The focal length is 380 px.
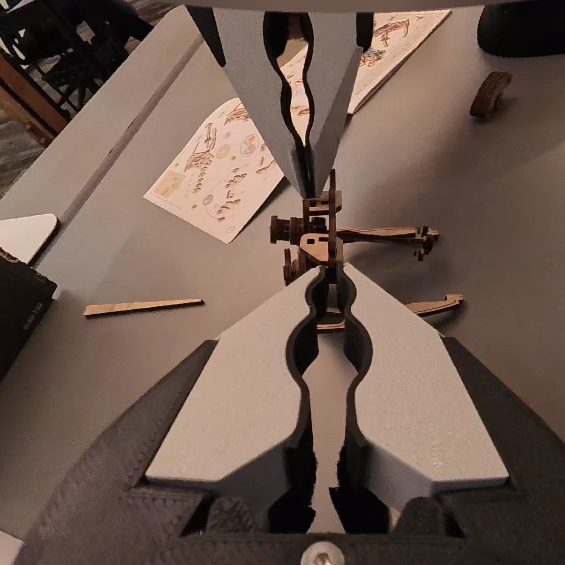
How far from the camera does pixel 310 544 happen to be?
0.051m

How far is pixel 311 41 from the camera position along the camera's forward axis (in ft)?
0.541

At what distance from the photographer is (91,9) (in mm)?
2171

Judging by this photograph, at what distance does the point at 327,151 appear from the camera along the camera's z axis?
0.574 ft

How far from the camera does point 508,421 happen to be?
67mm

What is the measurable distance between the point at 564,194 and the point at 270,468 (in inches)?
8.23

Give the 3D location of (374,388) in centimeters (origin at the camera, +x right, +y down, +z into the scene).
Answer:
(2.0, 2.3, 7.8)

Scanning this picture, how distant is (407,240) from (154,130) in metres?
0.368

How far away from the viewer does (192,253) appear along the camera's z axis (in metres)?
0.294

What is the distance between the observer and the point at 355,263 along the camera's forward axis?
221 millimetres

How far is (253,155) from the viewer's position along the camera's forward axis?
32.2cm

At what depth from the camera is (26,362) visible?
0.301 m

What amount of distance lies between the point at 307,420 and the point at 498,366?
11.8cm

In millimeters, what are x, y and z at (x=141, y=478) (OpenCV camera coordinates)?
(-24, 34, 68)

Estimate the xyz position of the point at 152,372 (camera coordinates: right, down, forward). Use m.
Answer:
(-0.076, 0.055, 0.240)

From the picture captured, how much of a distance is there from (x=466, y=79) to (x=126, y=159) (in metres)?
0.347
